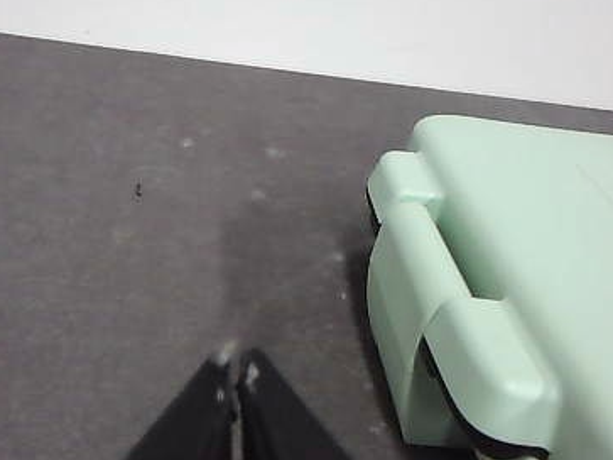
### Estimate the true distance between pixel column 368, row 383 and the grill plate at column 580, row 327. Measure in millimetres. No need to be exact. Leave out the unit.
113

### Between pixel column 222, row 227 and pixel column 542, row 418, which is nearer the lens?
pixel column 542, row 418

### Depth comparison between pixel column 240, row 193 and the grill plate at column 580, row 327: which is farther?
pixel column 240, row 193

### Camera distance of pixel column 330, row 70, in millimetres? No need to be exact. Leave out the unit.
725

